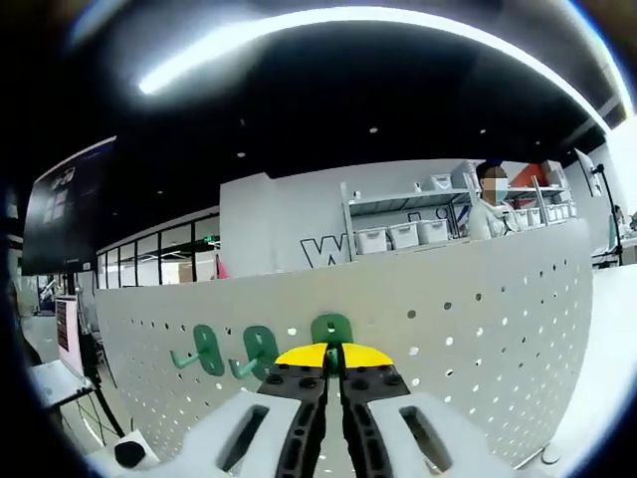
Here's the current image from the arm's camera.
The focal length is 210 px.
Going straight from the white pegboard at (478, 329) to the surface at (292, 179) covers 3.00 m.
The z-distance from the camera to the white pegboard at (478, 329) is 0.11 m.
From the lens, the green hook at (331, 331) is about 0.12 m away.
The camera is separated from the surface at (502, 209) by 1.00 m.
